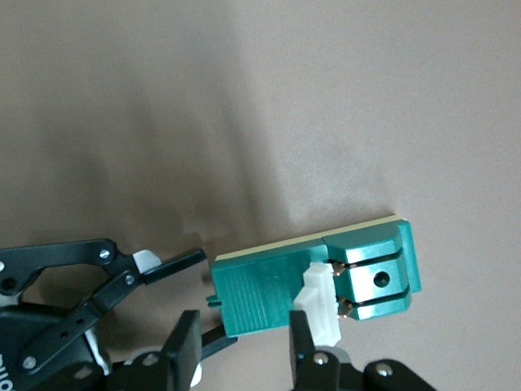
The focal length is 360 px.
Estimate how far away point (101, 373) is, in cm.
11.2
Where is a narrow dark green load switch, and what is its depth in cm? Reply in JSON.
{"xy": [370, 256], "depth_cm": 18.6}
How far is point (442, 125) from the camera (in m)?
0.226
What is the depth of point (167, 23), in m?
0.218
